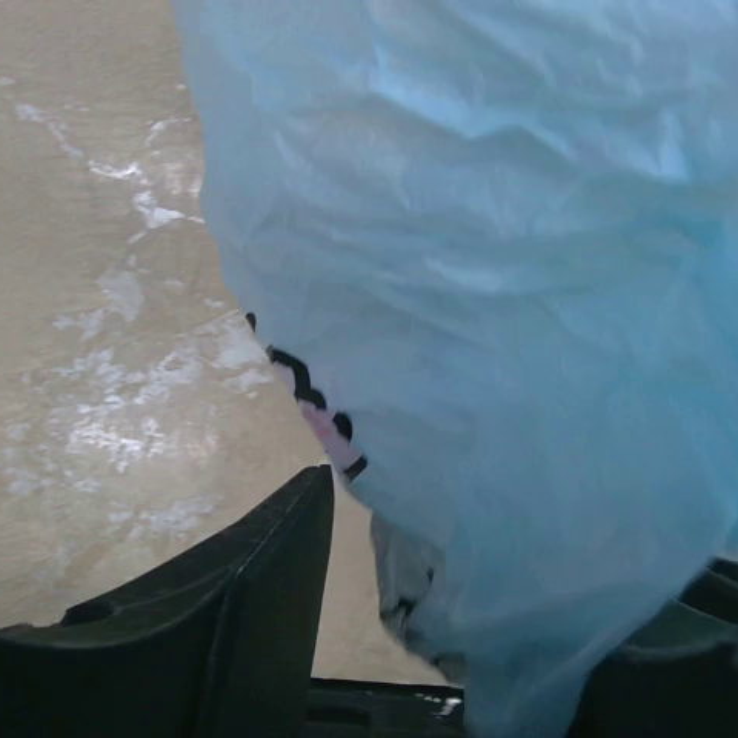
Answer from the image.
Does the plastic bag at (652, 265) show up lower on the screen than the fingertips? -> no
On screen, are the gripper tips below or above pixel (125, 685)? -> above
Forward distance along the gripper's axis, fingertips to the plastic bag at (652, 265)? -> 0.132 metres
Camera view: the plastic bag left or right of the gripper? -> right
